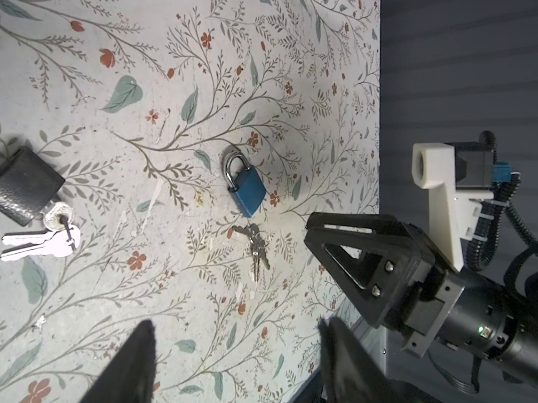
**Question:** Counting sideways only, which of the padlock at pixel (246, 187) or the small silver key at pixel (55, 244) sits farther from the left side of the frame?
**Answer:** the padlock

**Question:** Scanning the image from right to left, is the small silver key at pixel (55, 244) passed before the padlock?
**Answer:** no

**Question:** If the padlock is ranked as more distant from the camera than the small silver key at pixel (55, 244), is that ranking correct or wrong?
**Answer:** correct

